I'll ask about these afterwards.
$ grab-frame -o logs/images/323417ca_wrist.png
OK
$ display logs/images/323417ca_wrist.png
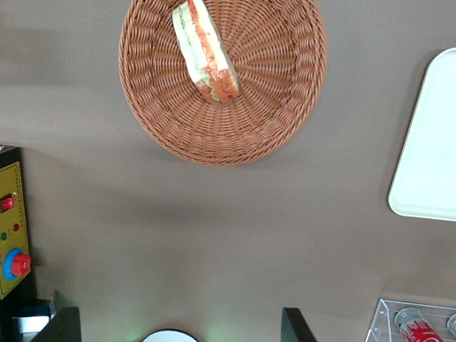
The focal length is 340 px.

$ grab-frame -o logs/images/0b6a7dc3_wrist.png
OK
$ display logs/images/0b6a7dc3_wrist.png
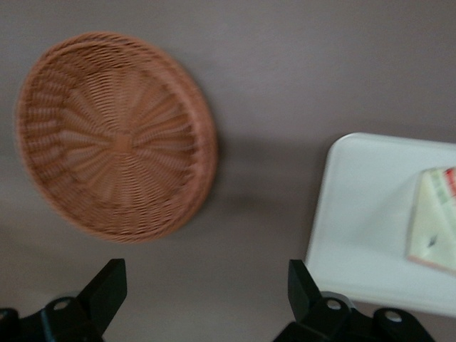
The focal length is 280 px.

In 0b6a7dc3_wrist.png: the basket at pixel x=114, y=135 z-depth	42.5 cm.
